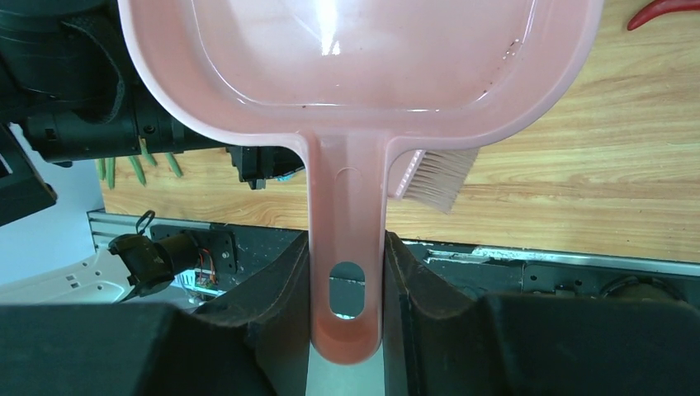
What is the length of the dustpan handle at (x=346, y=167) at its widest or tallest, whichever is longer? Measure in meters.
Approx. 0.079 meters
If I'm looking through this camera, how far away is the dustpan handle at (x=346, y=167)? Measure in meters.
Approx. 0.116 meters
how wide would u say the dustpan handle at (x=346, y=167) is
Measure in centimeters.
Approx. 2.4 centimeters
